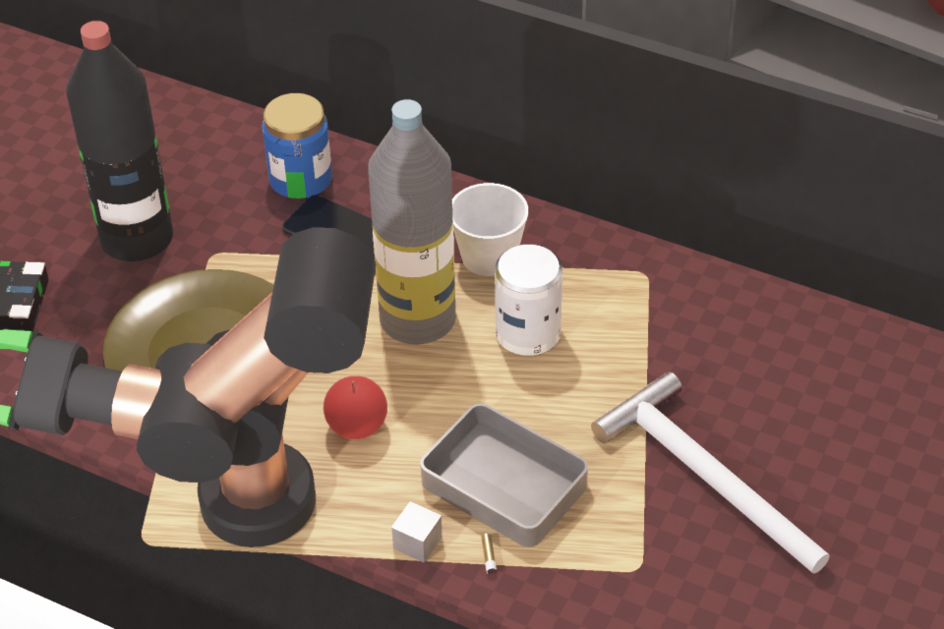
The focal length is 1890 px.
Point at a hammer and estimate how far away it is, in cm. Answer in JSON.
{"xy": [705, 465], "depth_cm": 198.4}
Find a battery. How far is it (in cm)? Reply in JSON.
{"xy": [489, 553], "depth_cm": 192.7}
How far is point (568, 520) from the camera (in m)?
1.968
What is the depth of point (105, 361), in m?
2.106
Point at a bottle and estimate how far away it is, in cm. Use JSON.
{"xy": [413, 230], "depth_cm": 200.8}
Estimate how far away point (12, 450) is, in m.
3.201
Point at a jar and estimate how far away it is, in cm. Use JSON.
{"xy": [297, 145], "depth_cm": 223.7}
